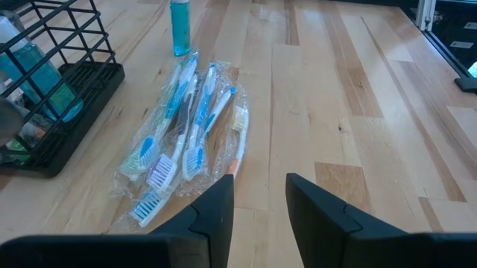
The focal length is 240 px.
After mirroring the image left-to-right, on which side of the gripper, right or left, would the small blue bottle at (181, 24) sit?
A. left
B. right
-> B. right
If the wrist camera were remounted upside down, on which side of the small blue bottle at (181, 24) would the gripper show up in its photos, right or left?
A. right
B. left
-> B. left
